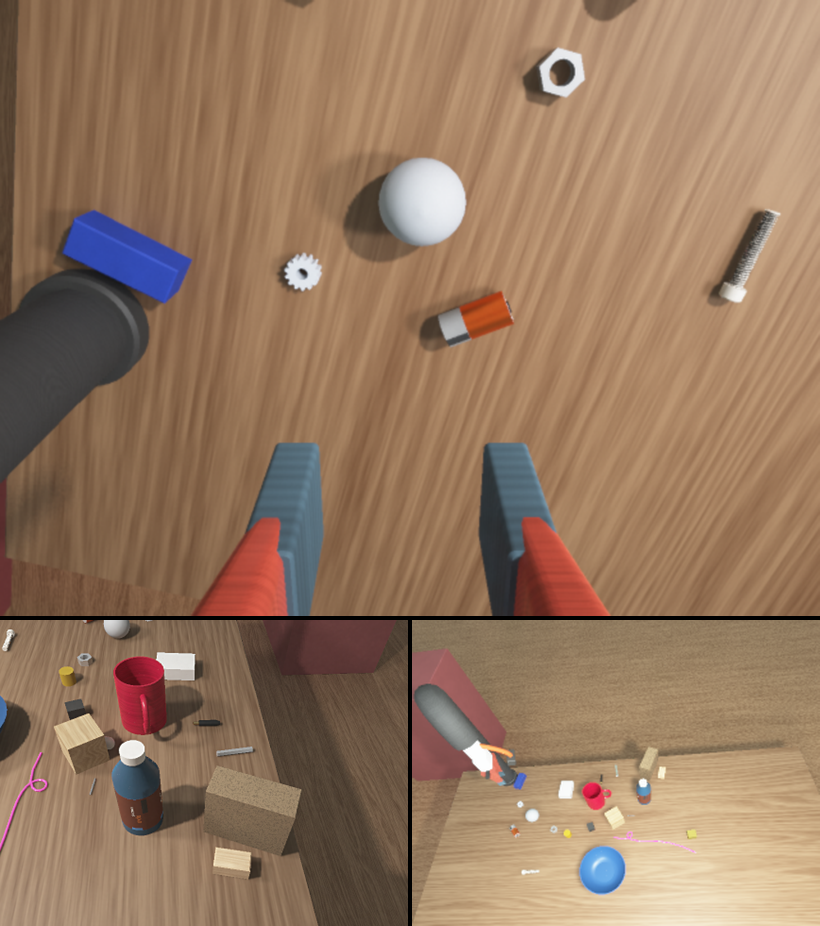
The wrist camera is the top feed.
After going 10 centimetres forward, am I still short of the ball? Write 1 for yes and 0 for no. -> 1
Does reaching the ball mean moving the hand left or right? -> right
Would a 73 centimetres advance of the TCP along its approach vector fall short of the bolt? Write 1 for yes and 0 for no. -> 0
